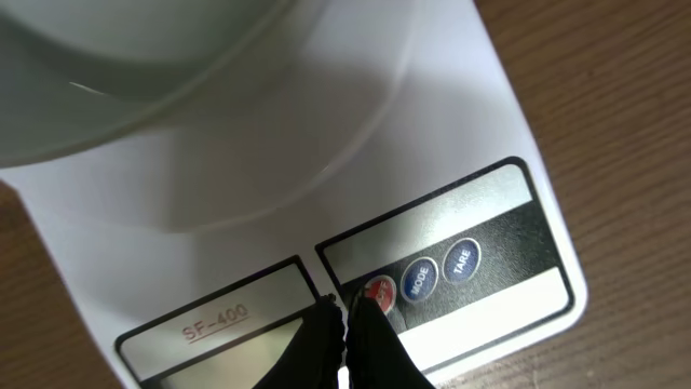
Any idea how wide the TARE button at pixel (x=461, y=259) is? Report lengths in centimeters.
About 1.1 centimeters.
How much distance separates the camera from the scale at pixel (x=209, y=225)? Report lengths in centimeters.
About 10.1 centimeters.
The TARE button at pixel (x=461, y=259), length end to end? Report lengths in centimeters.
About 1.5 centimeters.
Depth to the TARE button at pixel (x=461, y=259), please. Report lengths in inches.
About 4.3 inches.
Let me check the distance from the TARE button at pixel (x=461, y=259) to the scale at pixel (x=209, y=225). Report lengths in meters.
About 0.077 meters.
